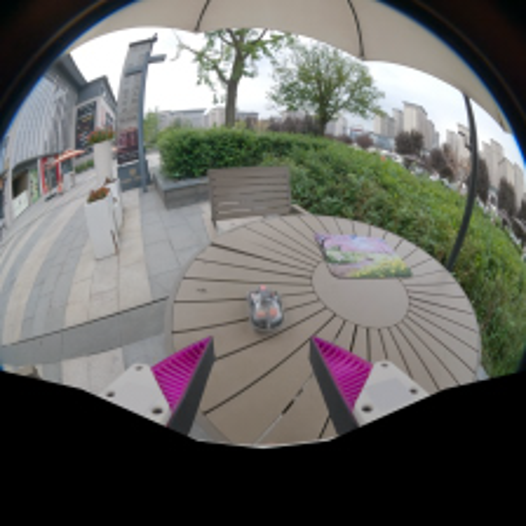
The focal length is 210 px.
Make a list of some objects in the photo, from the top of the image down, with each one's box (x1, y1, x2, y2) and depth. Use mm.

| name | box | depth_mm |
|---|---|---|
| green tree | [143, 108, 160, 146] | 3776 |
| brown slatted bench | [207, 167, 308, 225] | 1121 |
| white flower planter | [106, 178, 122, 230] | 2359 |
| white flower planter | [85, 193, 120, 258] | 1699 |
| colorful landscape picture mat | [315, 235, 411, 279] | 528 |
| clear plastic container | [249, 284, 284, 331] | 332 |

